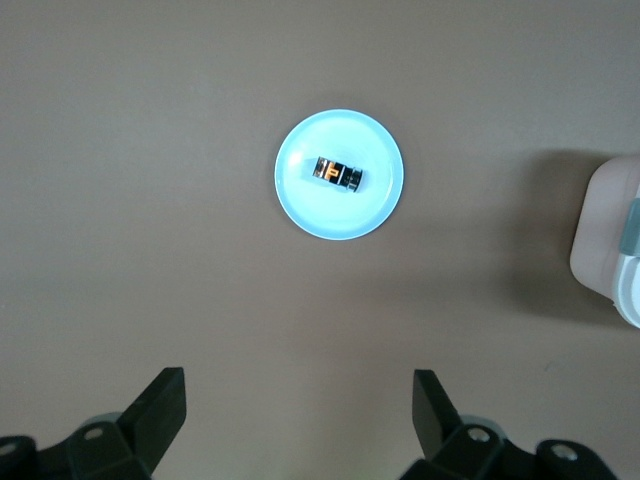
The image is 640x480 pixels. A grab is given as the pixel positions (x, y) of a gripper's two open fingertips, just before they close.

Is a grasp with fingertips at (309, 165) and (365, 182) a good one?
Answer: Yes

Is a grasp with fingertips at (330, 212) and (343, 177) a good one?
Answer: No

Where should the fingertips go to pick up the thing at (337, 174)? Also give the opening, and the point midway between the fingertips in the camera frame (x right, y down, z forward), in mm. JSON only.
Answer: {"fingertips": [[332, 190], [343, 157]], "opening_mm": 49, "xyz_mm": [21, -102, 567]}

